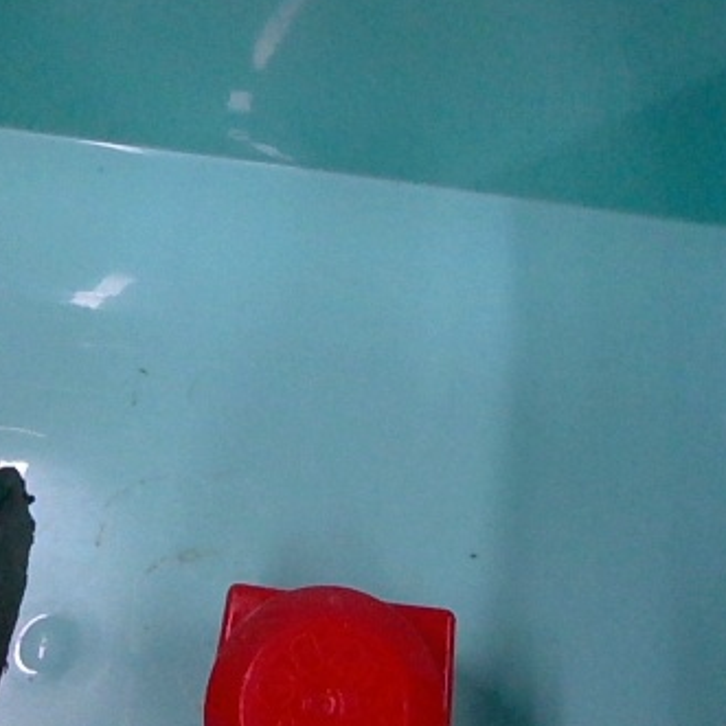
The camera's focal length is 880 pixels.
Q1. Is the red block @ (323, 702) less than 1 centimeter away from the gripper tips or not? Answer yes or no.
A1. no

